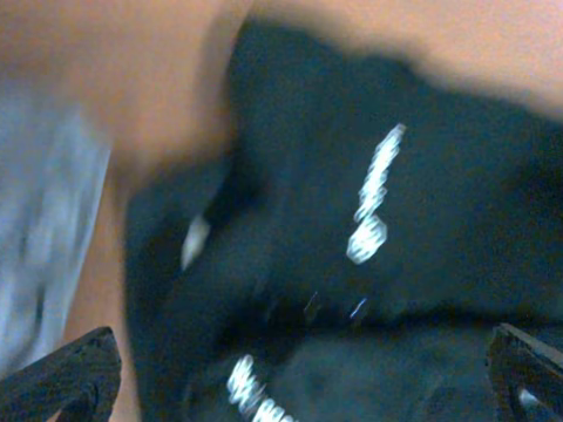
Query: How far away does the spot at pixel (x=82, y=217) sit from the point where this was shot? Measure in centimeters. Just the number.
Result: 23.7
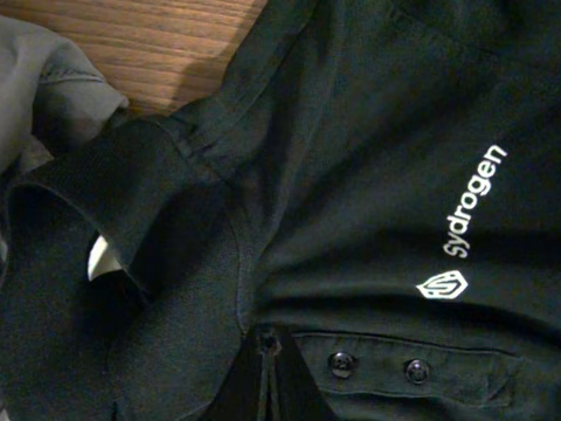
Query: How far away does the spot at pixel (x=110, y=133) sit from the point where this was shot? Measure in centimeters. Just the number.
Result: 14.6
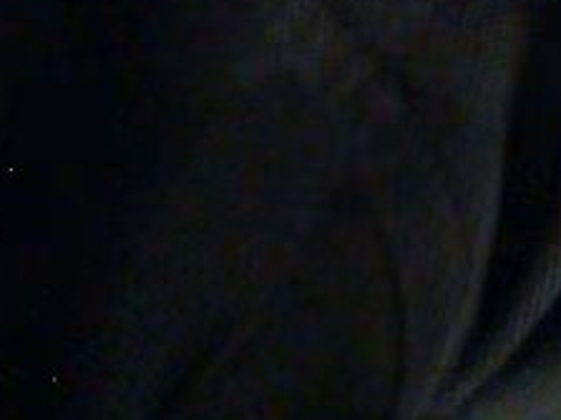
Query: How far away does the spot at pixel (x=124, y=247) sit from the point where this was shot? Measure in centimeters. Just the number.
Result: 9.6
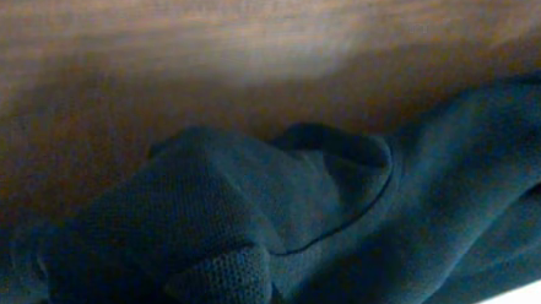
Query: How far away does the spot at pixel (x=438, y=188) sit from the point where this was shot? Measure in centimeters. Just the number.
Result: 24.8
